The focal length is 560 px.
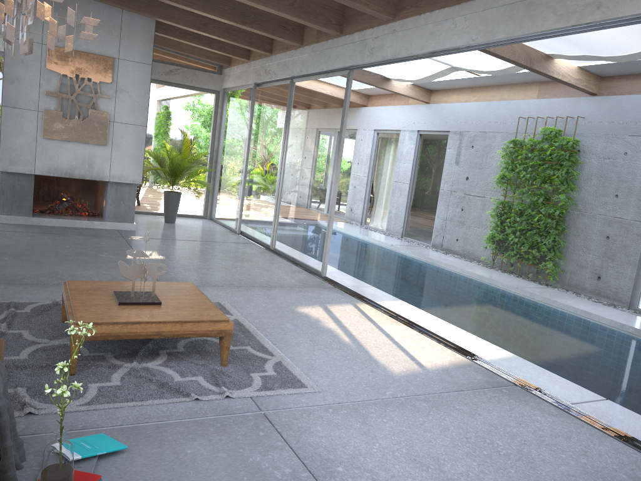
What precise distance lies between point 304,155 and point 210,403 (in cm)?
532

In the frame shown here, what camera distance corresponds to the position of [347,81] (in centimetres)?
716

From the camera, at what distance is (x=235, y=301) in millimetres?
5709

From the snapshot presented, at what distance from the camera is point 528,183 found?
31.1ft

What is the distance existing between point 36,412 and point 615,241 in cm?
793

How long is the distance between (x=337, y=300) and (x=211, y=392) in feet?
9.74

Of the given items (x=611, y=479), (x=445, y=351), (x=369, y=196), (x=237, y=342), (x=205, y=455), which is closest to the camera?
(x=205, y=455)

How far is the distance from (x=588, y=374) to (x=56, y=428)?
14.4ft

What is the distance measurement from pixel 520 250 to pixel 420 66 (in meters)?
3.74

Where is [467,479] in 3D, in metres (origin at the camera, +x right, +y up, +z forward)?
(0.77, -1.25, 2.90)

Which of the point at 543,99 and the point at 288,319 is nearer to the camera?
the point at 288,319

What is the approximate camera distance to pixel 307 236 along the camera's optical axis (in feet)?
26.1

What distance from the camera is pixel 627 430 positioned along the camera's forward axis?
149 inches

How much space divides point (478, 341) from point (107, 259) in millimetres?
4458

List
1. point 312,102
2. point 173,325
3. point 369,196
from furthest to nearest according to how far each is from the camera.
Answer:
1. point 369,196
2. point 312,102
3. point 173,325

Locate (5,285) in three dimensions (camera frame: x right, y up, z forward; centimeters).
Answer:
(-295, -42, 519)

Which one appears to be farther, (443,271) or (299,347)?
(443,271)

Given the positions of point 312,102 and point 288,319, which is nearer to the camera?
point 288,319

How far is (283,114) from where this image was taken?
895cm

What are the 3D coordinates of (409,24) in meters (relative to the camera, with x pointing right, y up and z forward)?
(0.93, 2.24, 5.76)

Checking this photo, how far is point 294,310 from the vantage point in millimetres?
5648

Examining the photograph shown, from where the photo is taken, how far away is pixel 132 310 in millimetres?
3817

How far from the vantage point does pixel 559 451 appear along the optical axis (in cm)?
335
